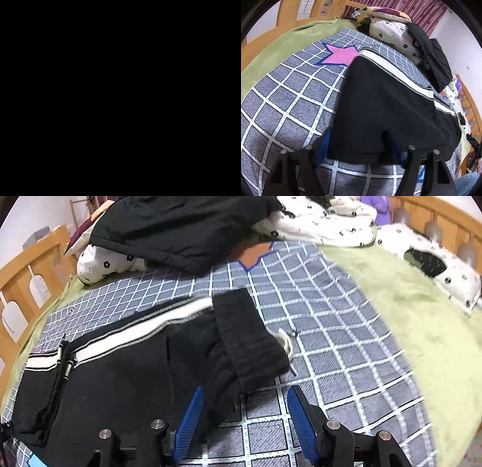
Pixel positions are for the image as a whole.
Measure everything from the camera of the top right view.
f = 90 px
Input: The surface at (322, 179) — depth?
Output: roughly 68 millimeters
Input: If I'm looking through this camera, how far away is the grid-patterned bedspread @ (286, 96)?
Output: roughly 101 millimeters
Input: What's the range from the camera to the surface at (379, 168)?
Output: roughly 98 millimeters
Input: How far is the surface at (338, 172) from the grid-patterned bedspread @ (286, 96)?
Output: roughly 119 millimeters
